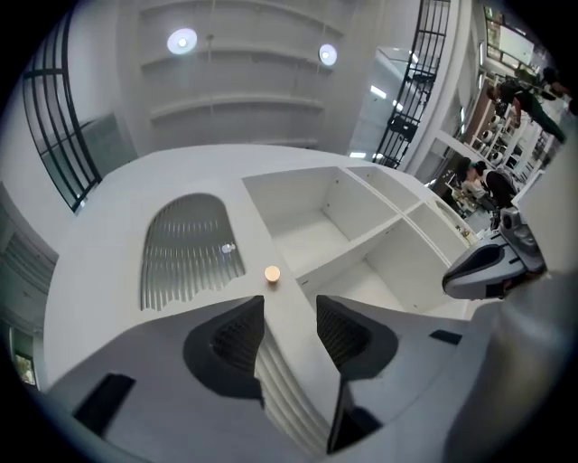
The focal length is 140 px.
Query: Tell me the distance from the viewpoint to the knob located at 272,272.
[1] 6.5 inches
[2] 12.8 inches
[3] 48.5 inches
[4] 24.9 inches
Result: [1]
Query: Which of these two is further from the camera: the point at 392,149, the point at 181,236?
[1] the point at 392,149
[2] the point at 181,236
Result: [1]
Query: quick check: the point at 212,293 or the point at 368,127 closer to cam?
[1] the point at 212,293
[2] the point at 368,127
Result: [1]
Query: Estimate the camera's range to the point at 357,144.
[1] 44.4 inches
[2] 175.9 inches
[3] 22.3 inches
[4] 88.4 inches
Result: [2]
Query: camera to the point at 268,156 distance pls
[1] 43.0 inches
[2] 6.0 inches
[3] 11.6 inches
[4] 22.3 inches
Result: [1]
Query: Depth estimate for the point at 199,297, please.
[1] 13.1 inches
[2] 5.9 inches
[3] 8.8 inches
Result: [2]
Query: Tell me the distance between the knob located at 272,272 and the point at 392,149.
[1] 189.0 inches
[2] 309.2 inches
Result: [1]
